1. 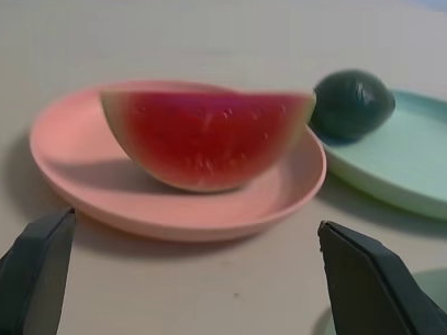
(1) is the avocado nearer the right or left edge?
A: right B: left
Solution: A
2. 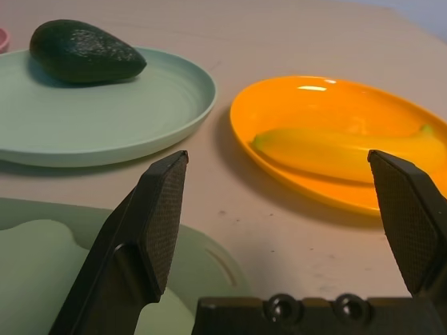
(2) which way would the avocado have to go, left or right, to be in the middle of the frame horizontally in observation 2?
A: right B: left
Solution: A
